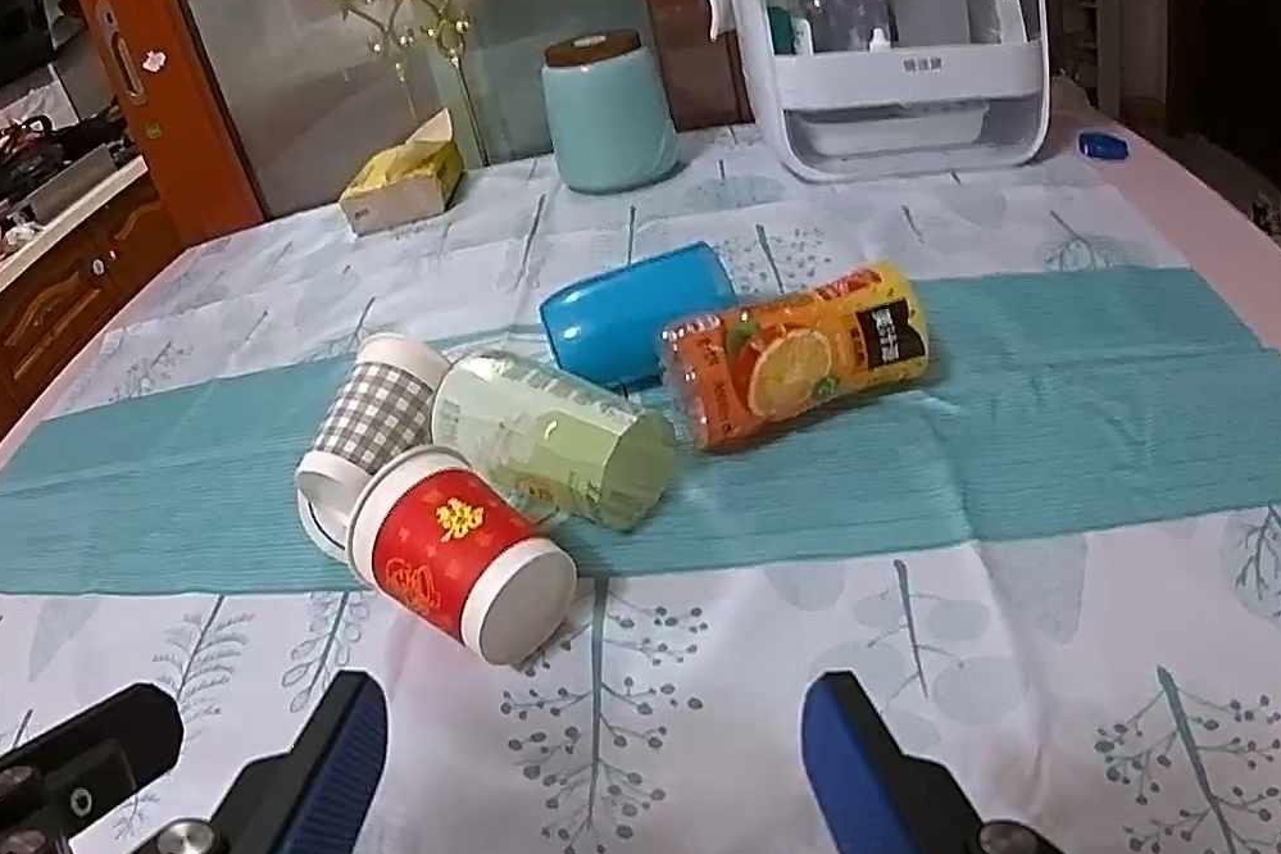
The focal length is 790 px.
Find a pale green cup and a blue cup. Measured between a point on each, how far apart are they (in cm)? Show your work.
Pale green cup: at (560, 443), depth ≈ 33.6 cm
Blue cup: at (631, 321), depth ≈ 40.7 cm
Offset in the image plane ≈ 7.5 cm
Depth offset = 40.7 − 33.6 = 7.1 cm
Straight-line distance = √(offset in the image plane² + depth offset²) = √(7.5² + 7.1²) = 10.3 cm
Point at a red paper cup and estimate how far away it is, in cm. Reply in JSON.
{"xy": [464, 552], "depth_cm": 29.1}
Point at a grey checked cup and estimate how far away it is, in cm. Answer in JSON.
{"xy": [368, 417], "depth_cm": 37.4}
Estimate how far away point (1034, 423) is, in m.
0.348
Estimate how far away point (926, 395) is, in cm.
38.2
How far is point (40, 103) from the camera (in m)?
1.456
